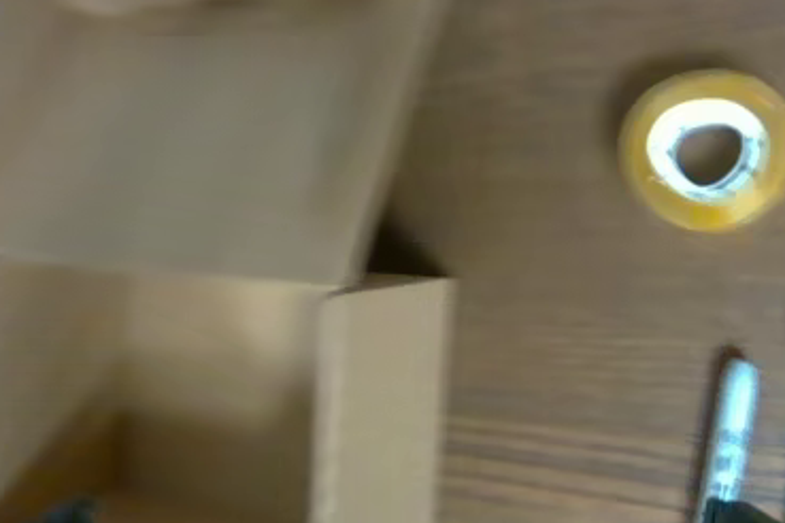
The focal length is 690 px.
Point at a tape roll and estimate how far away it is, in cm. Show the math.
Position in the image: (698, 100)
Edge pixels: (709, 71), (709, 230)
Span in the image = 230 − 71 = 159 px
Actual span ≈ 5.5 cm
Depth = focal length × actual span / span in the image = 690 × 5.5 / 159 = 23.9 cm
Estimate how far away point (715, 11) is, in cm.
25.0
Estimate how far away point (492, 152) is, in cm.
28.8
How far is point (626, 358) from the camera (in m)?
0.272
